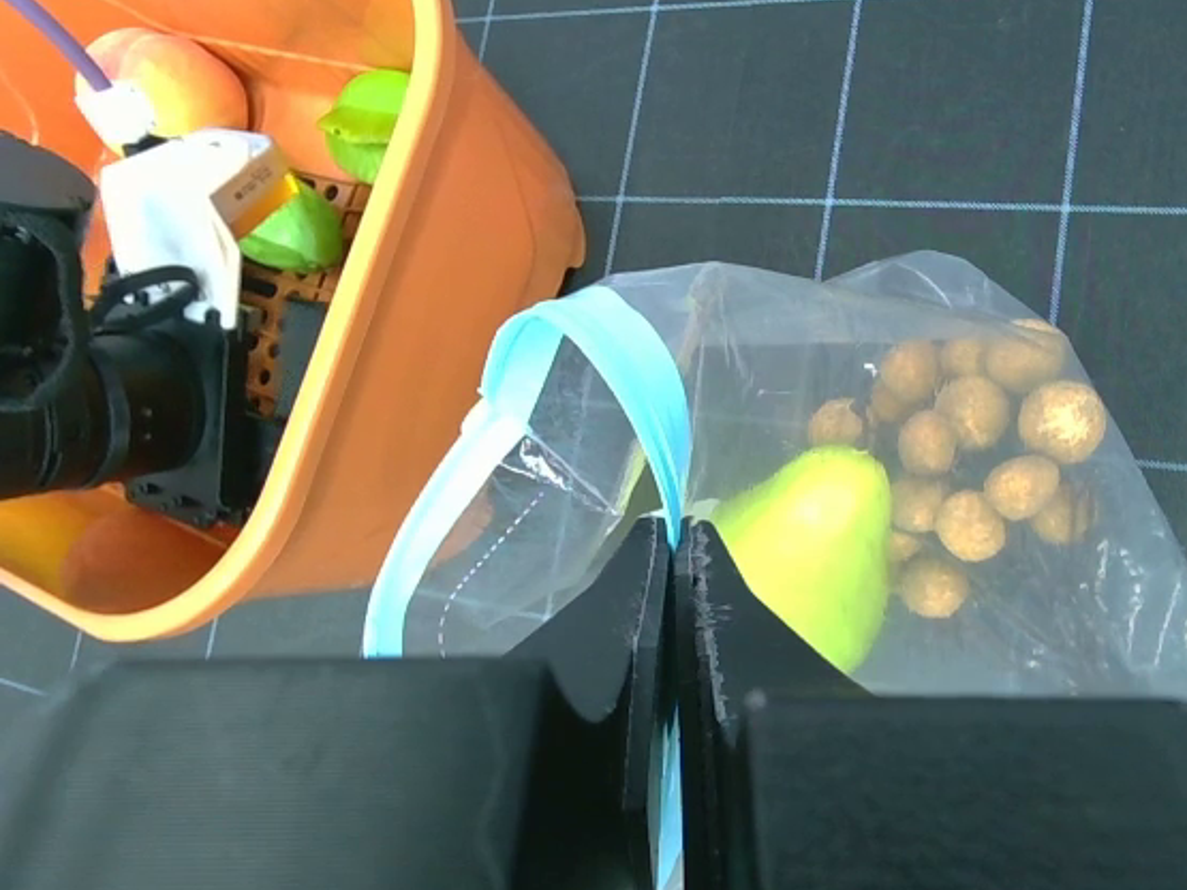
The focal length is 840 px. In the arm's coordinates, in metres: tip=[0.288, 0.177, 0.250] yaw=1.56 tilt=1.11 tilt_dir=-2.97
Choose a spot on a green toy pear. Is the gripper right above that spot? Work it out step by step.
Green toy pear: at (805, 535)
Where the gripper would land: (860, 580)
Error right in the picture ≈ 0.000 m
Error up in the picture ≈ 0.010 m
Picture right, in the arm's axes = (cos(yaw), sin(yaw)) = (cos(1.56), sin(1.56)) = (0.011, 1.000)
Picture up, in the arm's axes = (-sin(yaw), cos(yaw)) = (-1.000, 0.011)
Move = error right · picture right + error up · picture up = 0.000 · (0.011, 1.000) + 0.010 · (-1.000, 0.011) = (-0.010, 0.000) m
Goal = tip + move = (0.288, 0.177) + (-0.010, 0.000) = (0.278, 0.177) m
Length of the move = √((-0.010)² + 0.000²) = 0.010 m
Lined up (within 0.02 m)? 0.010 < 0.02, so yes
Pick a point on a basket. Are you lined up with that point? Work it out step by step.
Basket: at (467, 225)
Where the gripper would land: (860, 580)
Error right in the picture ≈ -0.125 m
Error up in the picture ≈ 0.129 m
Picture right, in the arm's axes = (cos(yaw), sin(yaw)) = (cos(1.56), sin(1.56)) = (0.011, 1.000)
Picture up, in the arm's axes = (-sin(yaw), cos(yaw)) = (-1.000, 0.011)
Move = error right · picture right + error up · picture up = -0.125 · (0.011, 1.000) + 0.129 · (-1.000, 0.011) = (-0.130, -0.124) m
Goal = tip + move = (0.288, 0.177) + (-0.130, -0.124) = (0.158, 0.053) m
Length of the move = √((-0.130)² + (-0.124)²) = 0.180 m
Lined up (within 0.02 m)? 0.180 ≥ 0.02, so no
